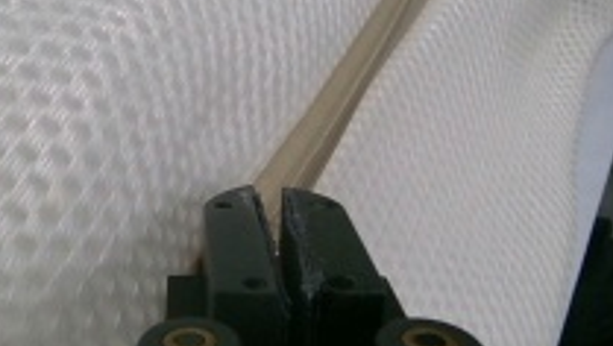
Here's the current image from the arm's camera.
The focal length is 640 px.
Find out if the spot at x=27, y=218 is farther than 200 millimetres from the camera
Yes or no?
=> No
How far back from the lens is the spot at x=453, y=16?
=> That's 214 millimetres.
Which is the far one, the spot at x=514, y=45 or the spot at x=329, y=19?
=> The spot at x=514, y=45 is further away.
